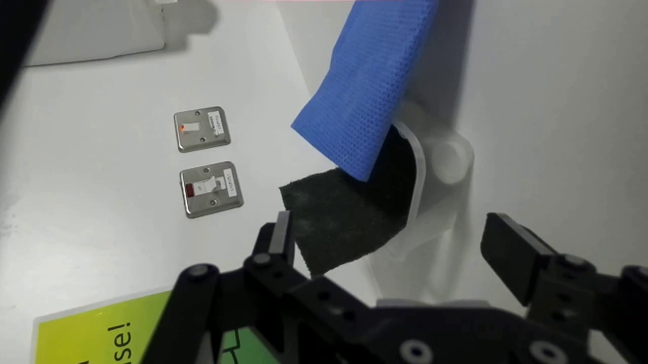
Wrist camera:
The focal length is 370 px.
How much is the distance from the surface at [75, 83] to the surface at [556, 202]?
About 76.0 cm
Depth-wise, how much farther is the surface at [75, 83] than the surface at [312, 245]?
About 35.5 cm
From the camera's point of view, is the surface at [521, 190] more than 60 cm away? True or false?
False
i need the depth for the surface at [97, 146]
About 59.9 cm
